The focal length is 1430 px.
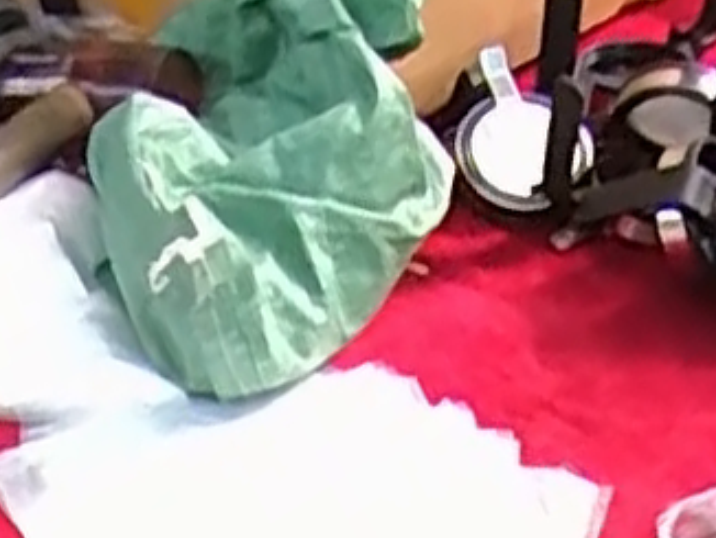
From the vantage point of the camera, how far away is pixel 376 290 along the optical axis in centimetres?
64.9

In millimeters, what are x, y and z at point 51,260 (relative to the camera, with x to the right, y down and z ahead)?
(-134, -4, 621)

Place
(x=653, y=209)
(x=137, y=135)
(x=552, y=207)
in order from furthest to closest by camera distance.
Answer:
(x=552, y=207), (x=653, y=209), (x=137, y=135)

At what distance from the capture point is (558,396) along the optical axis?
62.5cm

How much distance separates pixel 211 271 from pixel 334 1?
0.19 metres

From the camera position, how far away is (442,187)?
0.69 meters

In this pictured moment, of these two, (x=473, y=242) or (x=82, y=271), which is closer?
(x=82, y=271)

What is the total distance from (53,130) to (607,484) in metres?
0.34

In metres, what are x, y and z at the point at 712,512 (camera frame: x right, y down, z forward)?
(0.121, 0.084, 0.497)

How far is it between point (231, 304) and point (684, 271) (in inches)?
10.06

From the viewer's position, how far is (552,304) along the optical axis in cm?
69.5

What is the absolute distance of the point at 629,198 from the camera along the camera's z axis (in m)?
0.70

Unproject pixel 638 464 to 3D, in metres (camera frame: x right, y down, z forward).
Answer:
(0.113, 0.079, 0.587)

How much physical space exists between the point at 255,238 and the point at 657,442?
19.1 centimetres

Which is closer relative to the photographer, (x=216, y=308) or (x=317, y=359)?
(x=216, y=308)

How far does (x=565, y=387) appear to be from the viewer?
0.63m

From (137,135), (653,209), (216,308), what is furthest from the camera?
(653,209)

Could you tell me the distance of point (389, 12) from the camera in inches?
26.98

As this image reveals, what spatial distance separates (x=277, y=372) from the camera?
0.59 m

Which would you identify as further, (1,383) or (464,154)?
(464,154)

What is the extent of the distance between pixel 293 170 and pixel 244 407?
0.10 m

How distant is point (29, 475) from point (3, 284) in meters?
0.10

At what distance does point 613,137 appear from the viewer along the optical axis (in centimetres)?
81.0
